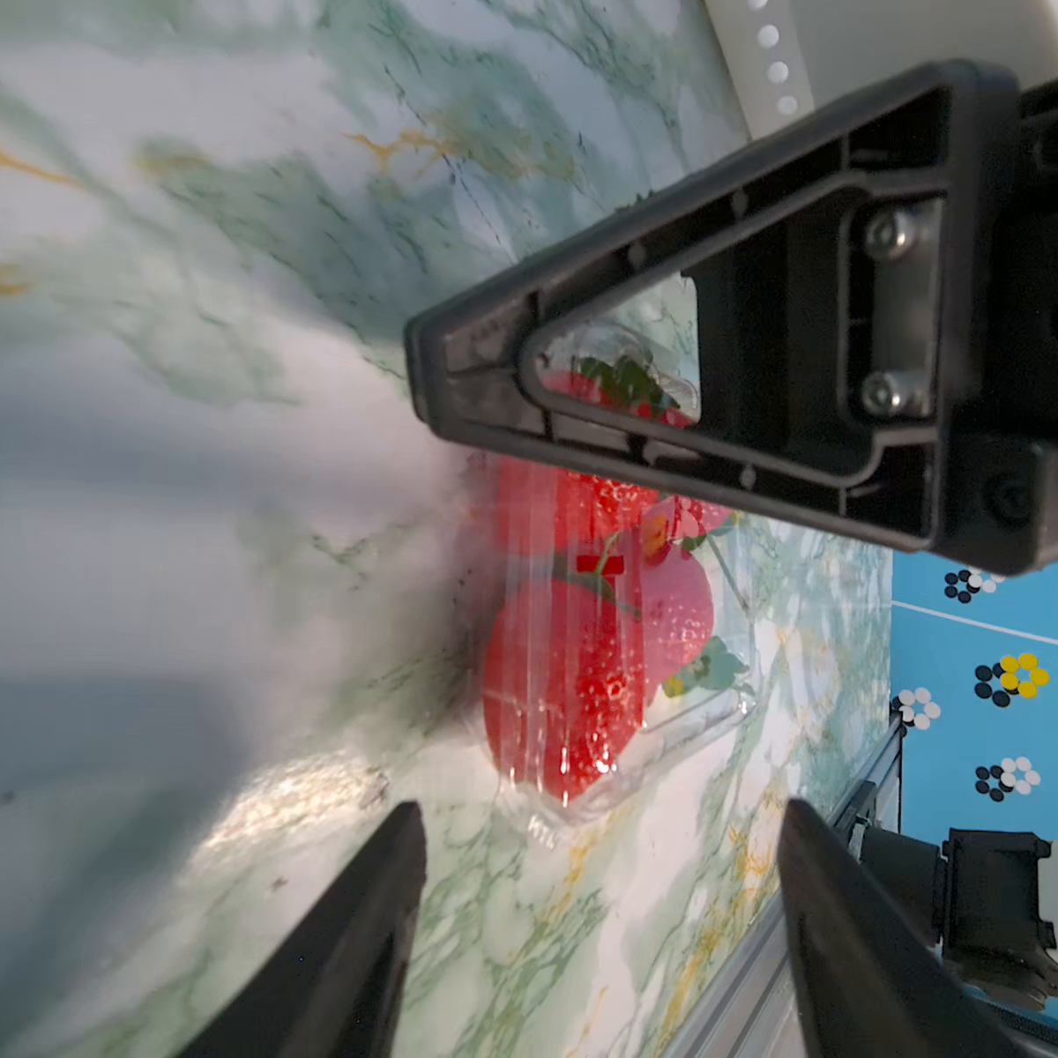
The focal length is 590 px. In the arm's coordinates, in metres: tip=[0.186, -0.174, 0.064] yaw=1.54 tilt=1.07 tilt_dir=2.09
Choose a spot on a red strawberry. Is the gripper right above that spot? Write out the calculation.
Red strawberry: pixel (566, 689)
Where the gripper would land: (384, 760)
Gap right in the picture ≈ 0.024 m
Gap up in the picture ≈ 0.013 m
Picture right, in the arm's axes = (cos(yaw), sin(yaw)) = (cos(1.54), sin(1.54)) = (0.031, 1.000)
Picture up, in the arm's axes = (-sin(yaw), cos(yaw)) = (-1.000, 0.031)
Move = gap right * picture right + gap up * picture up = 0.024 * (0.031, 1.000) + 0.013 * (-1.000, 0.031) = (-0.012, 0.024) m
New position = tip + move = (0.186, -0.174) + (-0.012, 0.024) = (0.174, -0.150) m
Distance to move = sqrt((-0.012)^2 + 0.024^2) = 0.027 m
Lined up (within 0.02 m)? 0.027 >= 0.02, so no
